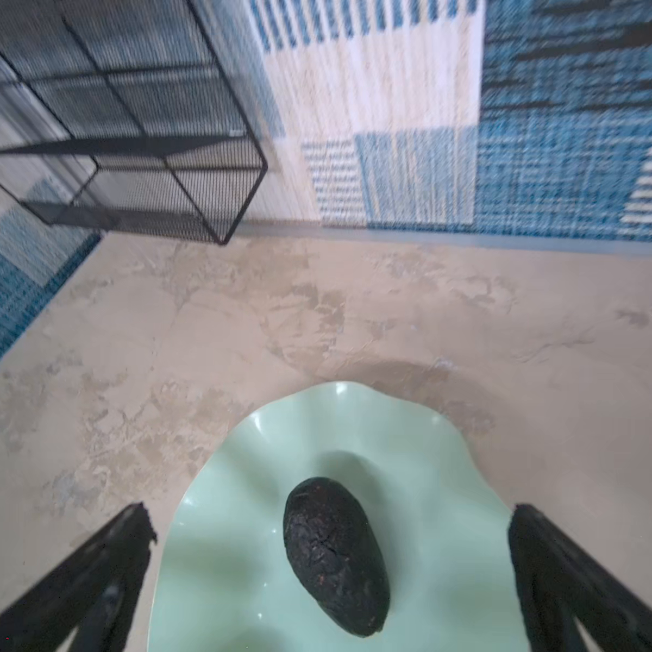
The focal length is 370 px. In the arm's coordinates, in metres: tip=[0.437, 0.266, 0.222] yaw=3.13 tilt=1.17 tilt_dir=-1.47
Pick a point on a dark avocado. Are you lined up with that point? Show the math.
Dark avocado: pixel (333, 553)
Spot straight below the gripper: (406, 598)
Error right in the image ≈ -0.037 m
Error up in the image ≈ 0.020 m
Image right, in the arm's axes = (cos(yaw), sin(yaw)) = (cos(3.13), sin(3.13)) = (-1.000, 0.012)
Image up, in the arm's axes = (-sin(yaw), cos(yaw)) = (-0.012, -1.000)
Move = error right × image right + error up × image up = -0.037 × (-1.000, 0.012) + 0.020 × (-0.012, -1.000) = (0.037, -0.020) m
Goal = tip + move = (0.437, 0.266) + (0.037, -0.020) = (0.474, 0.246) m
Length of the move = √(0.037² + (-0.020)²) = 0.042 m
Lined up (within 0.02 m)? 0.042 ≥ 0.02, so no
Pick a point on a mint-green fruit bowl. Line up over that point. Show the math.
Mint-green fruit bowl: pixel (232, 601)
Spot straight below the gripper: (406, 598)
Error right in the image ≈ -0.119 m
Error up in the image ≈ 0.001 m
Image right, in the arm's axes = (cos(yaw), sin(yaw)) = (cos(3.13), sin(3.13)) = (-1.000, 0.012)
Image up, in the arm's axes = (-sin(yaw), cos(yaw)) = (-0.012, -1.000)
Move = error right × image right + error up × image up = -0.119 × (-1.000, 0.012) + 0.001 × (-0.012, -1.000) = (0.119, -0.002) m
Goal = tip + move = (0.437, 0.266) + (0.119, -0.002) = (0.556, 0.264) m
Length of the move = √(0.119² + (-0.002)²) = 0.119 m
Lined up before the move (within 0.02 m)? 0.119 ≥ 0.02, so no
